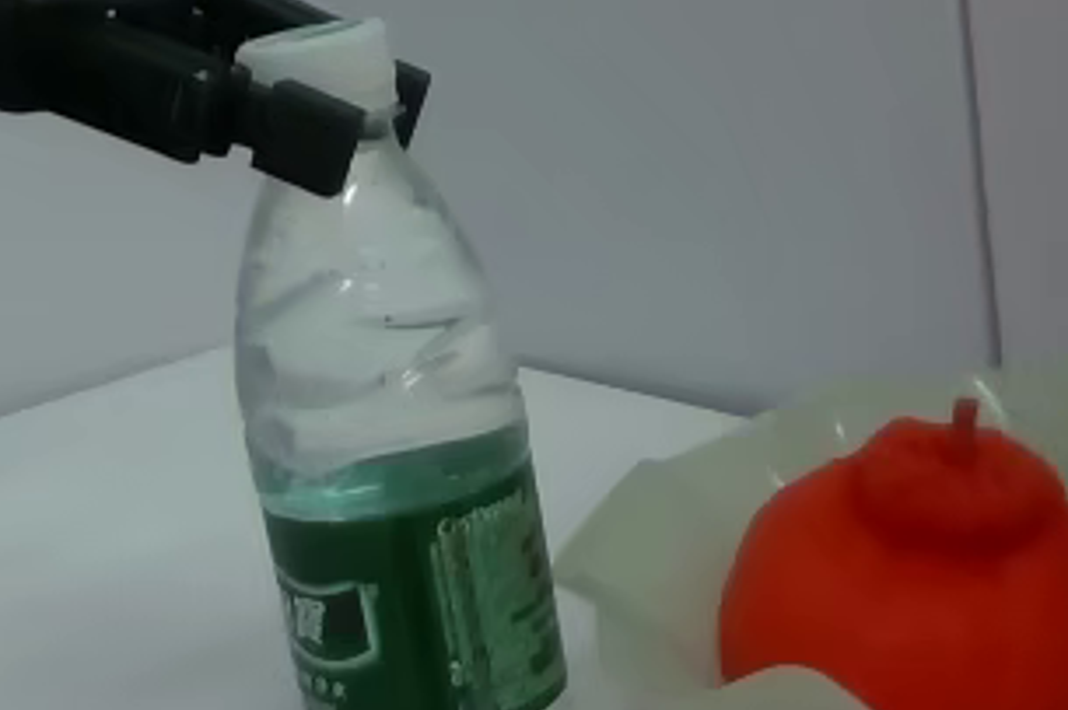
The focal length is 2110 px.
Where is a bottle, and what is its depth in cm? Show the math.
Position in the image: (379, 389)
Endpoints: (255, 472), (528, 426)
Size in the image = sqrt((528 - 255)^2 + (472 - 426)^2) = 277 px
Actual size ≈ 5.8 cm
Depth = focal length * actual size / size in the image = 2110 * 5.8 / 277 = 44.2 cm
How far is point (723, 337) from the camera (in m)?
0.735
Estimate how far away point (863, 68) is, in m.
0.639
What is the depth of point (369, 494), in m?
0.430
